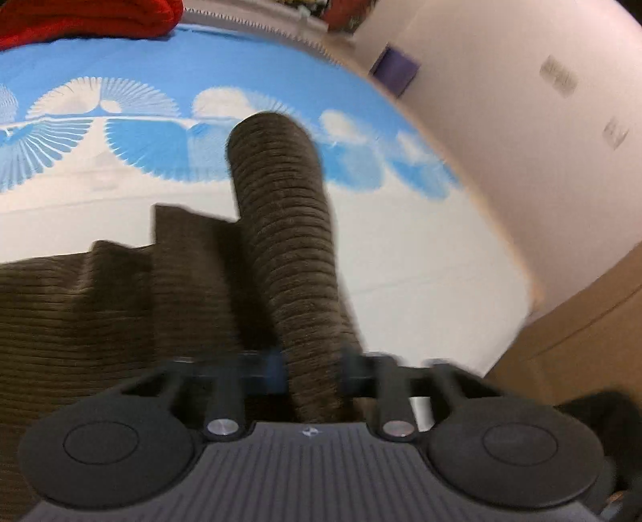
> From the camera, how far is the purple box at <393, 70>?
1193 mm
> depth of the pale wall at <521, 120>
911 mm
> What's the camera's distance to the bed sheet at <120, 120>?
343 mm
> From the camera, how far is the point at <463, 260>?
598 mm
